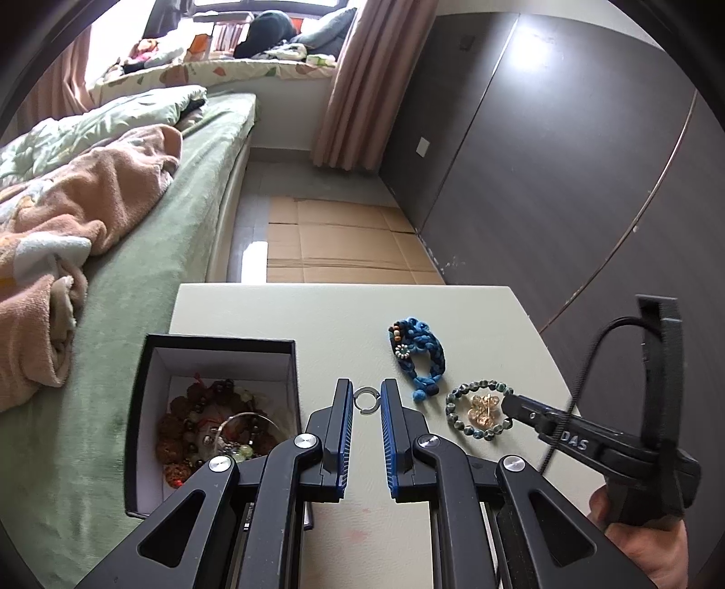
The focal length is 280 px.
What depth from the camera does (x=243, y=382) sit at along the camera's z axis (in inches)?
7.53

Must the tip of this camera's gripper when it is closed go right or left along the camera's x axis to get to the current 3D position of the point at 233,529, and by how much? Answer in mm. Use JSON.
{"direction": "left", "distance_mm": 34}

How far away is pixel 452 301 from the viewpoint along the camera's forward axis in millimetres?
332

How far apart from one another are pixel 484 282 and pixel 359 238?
1.775 feet

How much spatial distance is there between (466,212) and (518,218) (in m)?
0.261

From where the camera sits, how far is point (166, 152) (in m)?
0.369

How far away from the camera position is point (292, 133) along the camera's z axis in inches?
52.75

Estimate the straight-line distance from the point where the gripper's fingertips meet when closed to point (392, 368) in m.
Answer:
0.125

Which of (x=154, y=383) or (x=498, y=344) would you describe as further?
(x=498, y=344)

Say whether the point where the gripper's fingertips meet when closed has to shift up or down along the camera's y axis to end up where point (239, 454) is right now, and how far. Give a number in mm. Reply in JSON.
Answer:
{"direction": "down", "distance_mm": 49}

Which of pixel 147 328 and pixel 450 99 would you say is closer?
pixel 147 328

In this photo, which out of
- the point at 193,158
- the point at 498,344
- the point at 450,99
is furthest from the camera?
the point at 450,99

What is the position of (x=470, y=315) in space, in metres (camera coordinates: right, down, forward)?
(0.129, 0.000, 0.326)

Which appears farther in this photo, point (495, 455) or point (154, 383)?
point (495, 455)

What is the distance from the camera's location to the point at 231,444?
0.487 ft

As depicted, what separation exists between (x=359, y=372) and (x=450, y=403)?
8.8 centimetres

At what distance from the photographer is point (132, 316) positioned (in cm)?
20.0

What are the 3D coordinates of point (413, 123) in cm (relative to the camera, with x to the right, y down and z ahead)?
(25.7, -101.9, 122.1)

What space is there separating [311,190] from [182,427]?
1369 mm

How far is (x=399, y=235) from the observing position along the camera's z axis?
1243mm

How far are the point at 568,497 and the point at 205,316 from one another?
41.7 centimetres

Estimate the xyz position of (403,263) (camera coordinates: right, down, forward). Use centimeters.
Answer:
(15.7, -21.1, 111.2)

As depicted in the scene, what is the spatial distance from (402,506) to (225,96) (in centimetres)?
152.9

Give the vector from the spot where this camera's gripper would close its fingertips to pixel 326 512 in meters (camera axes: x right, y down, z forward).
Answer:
(-0.026, 0.102, 0.027)

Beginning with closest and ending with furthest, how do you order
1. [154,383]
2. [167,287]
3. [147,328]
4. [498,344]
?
[154,383]
[147,328]
[167,287]
[498,344]

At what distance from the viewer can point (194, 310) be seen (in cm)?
22.7

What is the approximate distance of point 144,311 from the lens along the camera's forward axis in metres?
0.209
